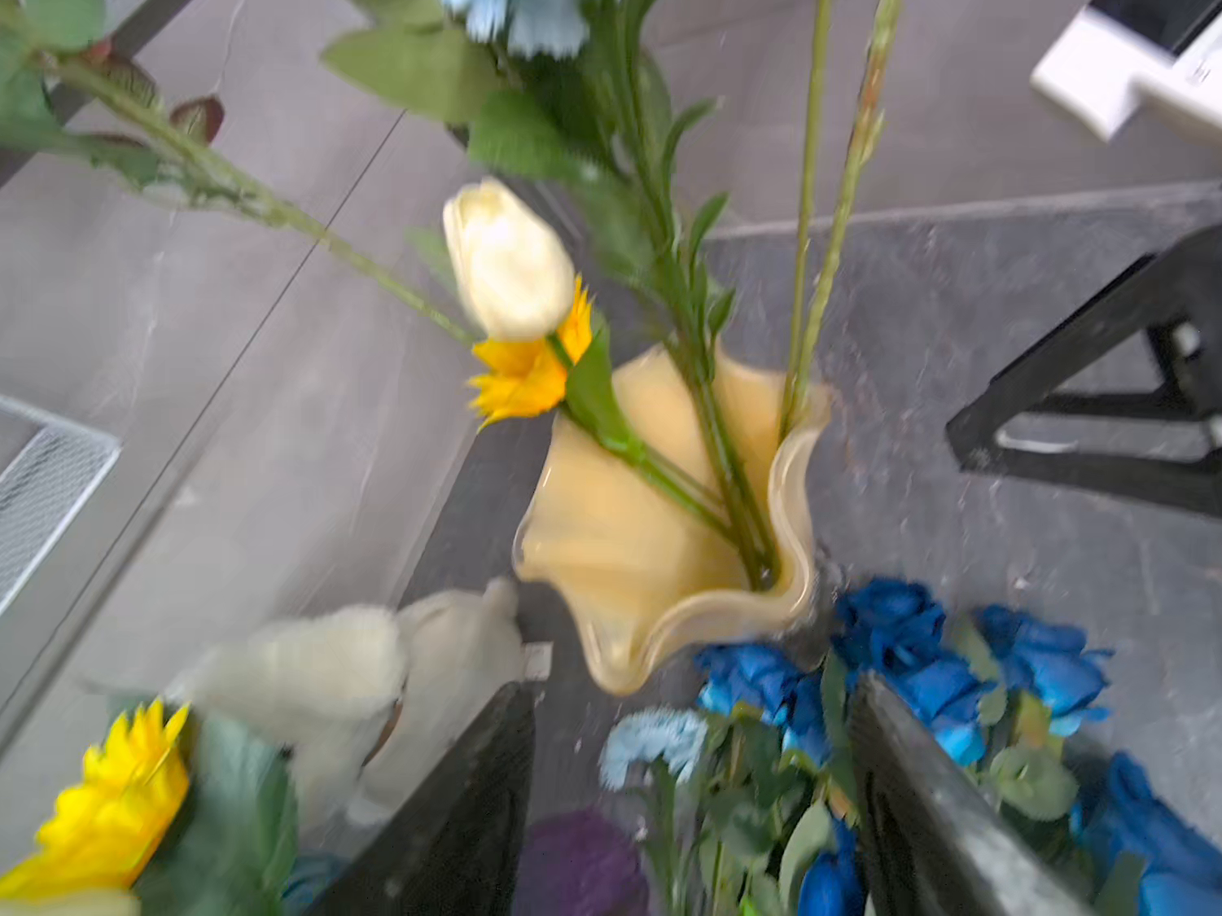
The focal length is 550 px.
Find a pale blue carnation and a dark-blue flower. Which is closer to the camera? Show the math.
Pale blue carnation: pixel (654, 734), depth ~ 35.2 cm
Dark-blue flower: pixel (1051, 666), depth ~ 29.0 cm
Comparison: 29.0 < 35.2
Closer to the camera: dark-blue flower
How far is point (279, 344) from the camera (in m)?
0.499
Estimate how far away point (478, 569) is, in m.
0.547
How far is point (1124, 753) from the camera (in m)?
0.283
